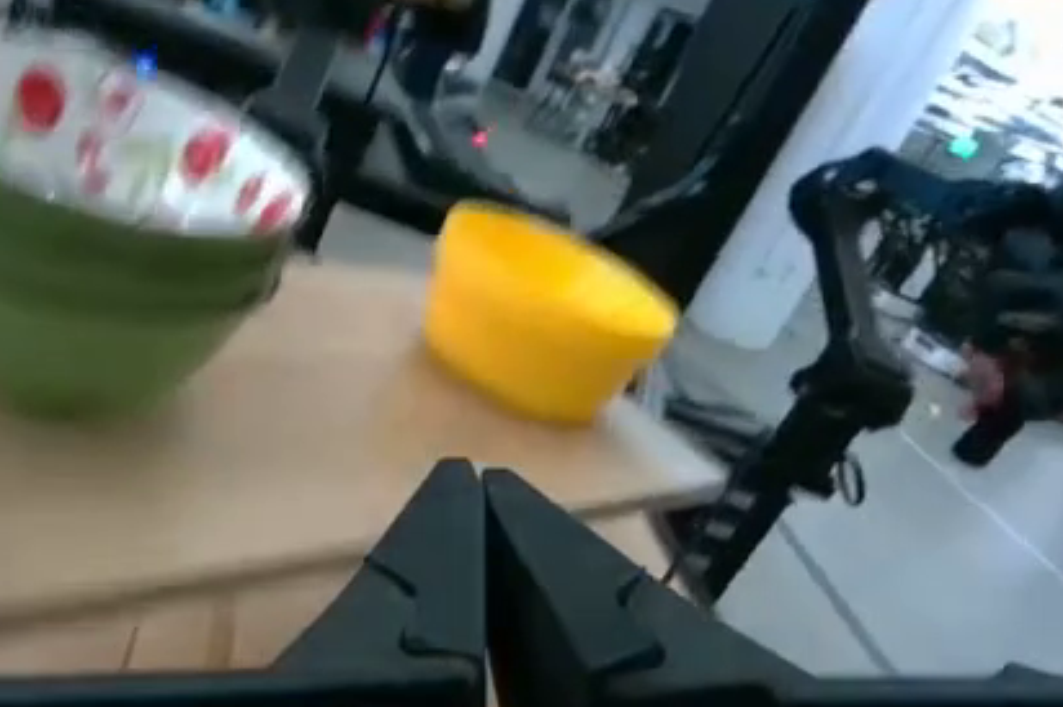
Edge to edge, how wide is the yellow mini bowl, in centimeters?
=> around 10.5 cm
